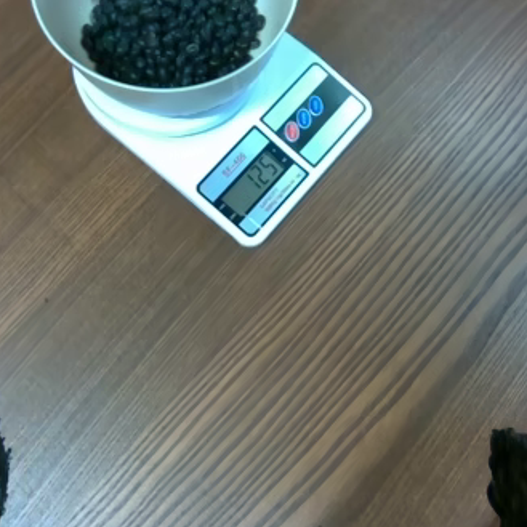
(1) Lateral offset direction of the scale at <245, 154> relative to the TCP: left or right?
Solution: Looks like left.
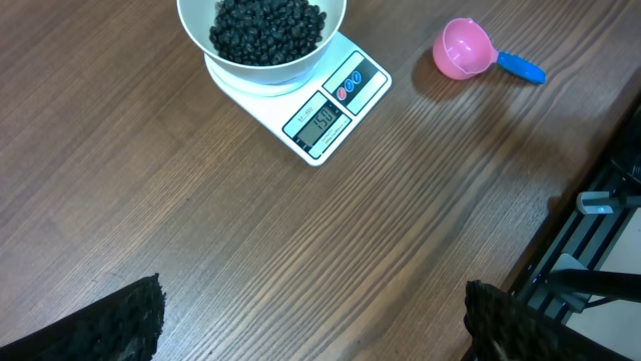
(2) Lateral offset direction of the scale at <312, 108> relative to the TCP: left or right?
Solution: Looks like left.
